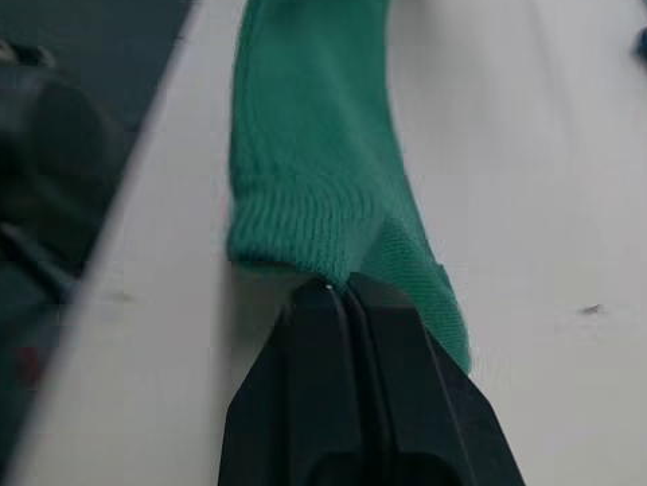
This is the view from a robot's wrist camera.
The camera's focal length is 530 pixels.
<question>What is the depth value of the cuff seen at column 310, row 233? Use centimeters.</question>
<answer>9.6 cm</answer>
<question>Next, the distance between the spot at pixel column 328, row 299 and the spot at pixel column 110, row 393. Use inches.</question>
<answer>3.2 in</answer>
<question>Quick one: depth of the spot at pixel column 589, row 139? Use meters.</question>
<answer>0.230 m</answer>
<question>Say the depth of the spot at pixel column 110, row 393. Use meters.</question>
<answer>0.132 m</answer>
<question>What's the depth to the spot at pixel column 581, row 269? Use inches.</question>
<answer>7.5 in</answer>
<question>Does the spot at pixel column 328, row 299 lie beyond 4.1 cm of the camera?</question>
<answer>yep</answer>
